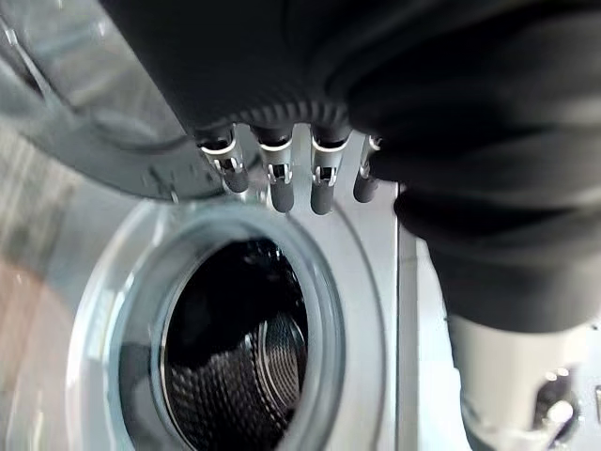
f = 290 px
line length the spot at pixel [54, 430] to the spot at pixel [308, 427] (cm): 35.1
lens-to-spot at pixel [104, 390] distance (cm): 35.6
nearer to lens (the spot at pixel [54, 430] / the spot at pixel [454, 372]): spot at pixel [454, 372]
true distance the spot at pixel [212, 206] to the spot at pixel [454, 372] (cm): 30.6
